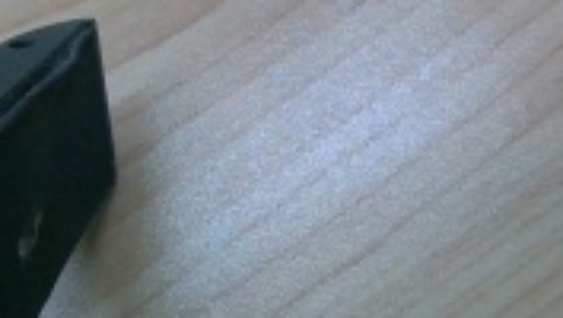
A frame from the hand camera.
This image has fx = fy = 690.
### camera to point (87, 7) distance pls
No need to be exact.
The scene depth at point (87, 7) is 11 centimetres.

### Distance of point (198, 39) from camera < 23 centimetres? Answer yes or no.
yes

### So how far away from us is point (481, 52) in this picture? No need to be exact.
Point (481, 52) has a depth from the camera of 11 centimetres.

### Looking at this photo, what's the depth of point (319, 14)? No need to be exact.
The estimated depth of point (319, 14) from the camera is 11 centimetres.

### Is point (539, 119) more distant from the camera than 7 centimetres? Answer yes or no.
yes

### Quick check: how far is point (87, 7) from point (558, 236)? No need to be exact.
The real-world distance between point (87, 7) and point (558, 236) is approximately 8 centimetres.

